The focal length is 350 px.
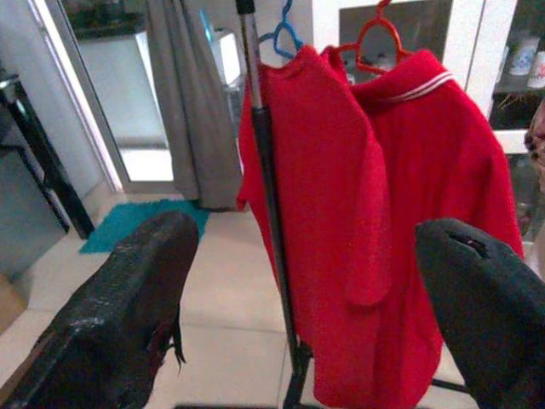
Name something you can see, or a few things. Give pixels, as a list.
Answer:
- red hanger (379,20)
- blue hanger (286,38)

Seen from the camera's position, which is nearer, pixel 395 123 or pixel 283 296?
pixel 395 123

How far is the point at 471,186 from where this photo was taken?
11.89 inches

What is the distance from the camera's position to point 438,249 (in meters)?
0.086

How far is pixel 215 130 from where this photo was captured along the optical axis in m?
1.193

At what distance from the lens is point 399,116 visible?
0.333 m

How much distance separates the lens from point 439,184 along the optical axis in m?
0.322

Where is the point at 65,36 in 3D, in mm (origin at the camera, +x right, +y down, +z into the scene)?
(-744, -591, 1214)

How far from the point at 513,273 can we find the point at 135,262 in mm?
75

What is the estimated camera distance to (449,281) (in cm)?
8.2

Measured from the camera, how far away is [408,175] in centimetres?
34.0

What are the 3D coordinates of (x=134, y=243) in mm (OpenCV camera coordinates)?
(-31, 9, 75)

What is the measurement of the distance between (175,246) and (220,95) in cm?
110.7

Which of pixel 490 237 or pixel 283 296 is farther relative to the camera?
pixel 283 296

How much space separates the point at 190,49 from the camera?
1.047 m

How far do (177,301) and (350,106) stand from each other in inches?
11.14

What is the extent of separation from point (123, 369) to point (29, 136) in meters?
1.327
